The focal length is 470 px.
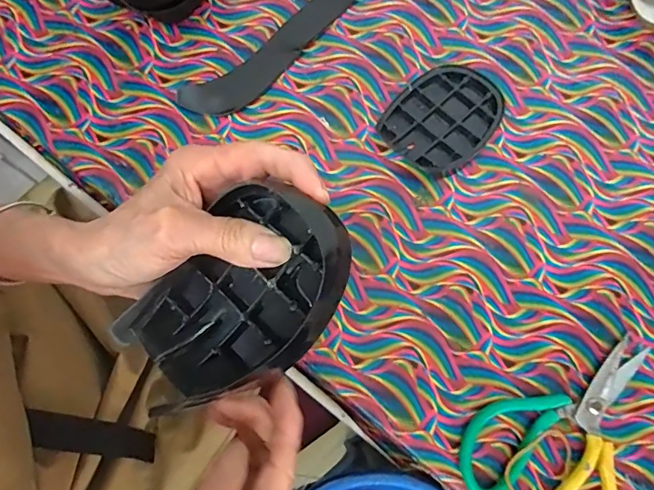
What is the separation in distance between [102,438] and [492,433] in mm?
320

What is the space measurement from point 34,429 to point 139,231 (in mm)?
221

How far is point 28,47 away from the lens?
1.429ft

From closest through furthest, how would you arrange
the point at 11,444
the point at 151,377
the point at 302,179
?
the point at 302,179
the point at 11,444
the point at 151,377

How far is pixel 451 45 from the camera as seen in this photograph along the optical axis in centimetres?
47.1

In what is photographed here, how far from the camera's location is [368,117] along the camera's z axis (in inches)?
17.44

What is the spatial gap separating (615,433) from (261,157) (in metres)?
0.369

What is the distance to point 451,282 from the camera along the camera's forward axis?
0.413 meters

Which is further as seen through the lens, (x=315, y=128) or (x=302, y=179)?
(x=315, y=128)

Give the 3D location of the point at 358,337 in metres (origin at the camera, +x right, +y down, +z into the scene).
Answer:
(0.025, 0.078, 0.393)

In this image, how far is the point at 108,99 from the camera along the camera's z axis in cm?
42.8

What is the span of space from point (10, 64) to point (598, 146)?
56.6cm

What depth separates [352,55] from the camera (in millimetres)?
459

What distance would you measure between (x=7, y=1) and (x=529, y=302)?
57.0 cm

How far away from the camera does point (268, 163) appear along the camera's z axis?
238 millimetres

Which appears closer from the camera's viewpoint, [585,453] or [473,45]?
[585,453]

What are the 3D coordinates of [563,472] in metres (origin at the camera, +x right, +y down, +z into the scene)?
(0.186, 0.181, 0.382)

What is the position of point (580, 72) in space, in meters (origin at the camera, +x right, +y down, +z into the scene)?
(0.249, -0.172, 0.475)

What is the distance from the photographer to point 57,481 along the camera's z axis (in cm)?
35.4

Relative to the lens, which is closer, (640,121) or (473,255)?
(473,255)

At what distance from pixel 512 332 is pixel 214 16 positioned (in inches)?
16.05

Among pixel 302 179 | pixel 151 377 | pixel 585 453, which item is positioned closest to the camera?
pixel 302 179

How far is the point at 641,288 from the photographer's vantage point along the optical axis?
0.425 meters
